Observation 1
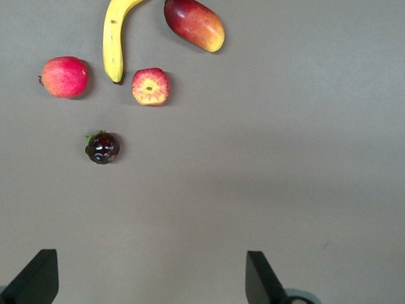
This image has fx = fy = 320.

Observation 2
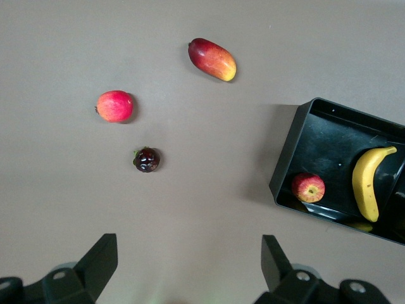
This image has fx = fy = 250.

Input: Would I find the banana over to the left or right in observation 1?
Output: Left
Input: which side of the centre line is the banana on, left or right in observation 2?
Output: Right
